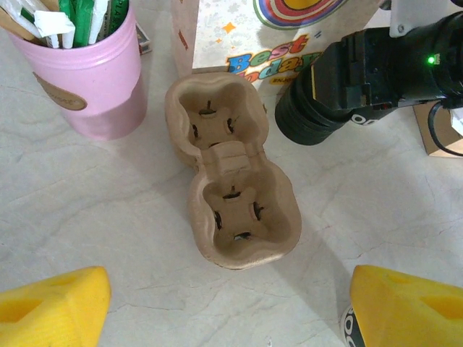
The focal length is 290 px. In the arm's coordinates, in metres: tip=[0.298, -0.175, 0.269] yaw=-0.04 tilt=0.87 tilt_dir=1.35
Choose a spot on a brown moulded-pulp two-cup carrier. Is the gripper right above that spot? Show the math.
Brown moulded-pulp two-cup carrier: at (231, 195)
Spot straight below the gripper: (182, 290)
Error right in the image ≈ 0.048 m
Error up in the image ≈ 0.100 m
Image right, in the arm's axes = (cos(yaw), sin(yaw)) = (cos(-0.04), sin(-0.04)) = (0.999, -0.040)
Image up, in the arm's axes = (-sin(yaw), cos(yaw)) = (0.040, 0.999)
Move = error right × image right + error up × image up = 0.048 × (0.999, -0.040) + 0.100 × (0.040, 0.999) = (0.052, 0.098) m
New position = tip + move = (0.298, -0.175) + (0.052, 0.098) = (0.350, -0.077) m
Length of the move = √(0.052² + 0.098²) = 0.111 m
Lined up (within 0.02 m)? 0.111 ≥ 0.02, so no
